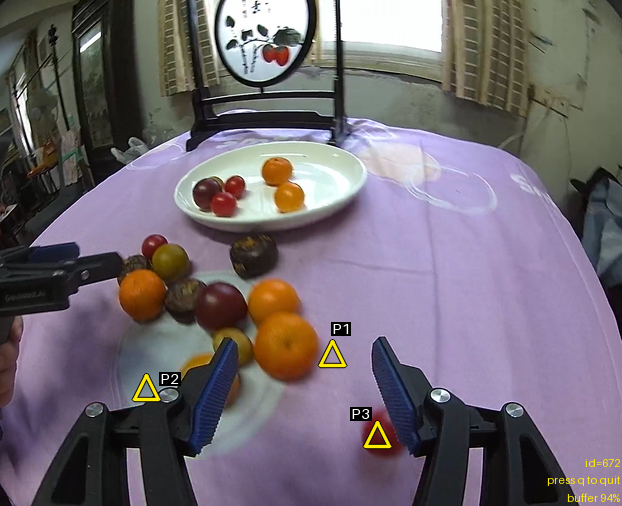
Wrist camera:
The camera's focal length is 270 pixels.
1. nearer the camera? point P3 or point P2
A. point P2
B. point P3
B. point P3
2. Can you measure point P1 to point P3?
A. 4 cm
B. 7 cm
B. 7 cm
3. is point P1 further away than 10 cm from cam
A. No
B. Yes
B. Yes
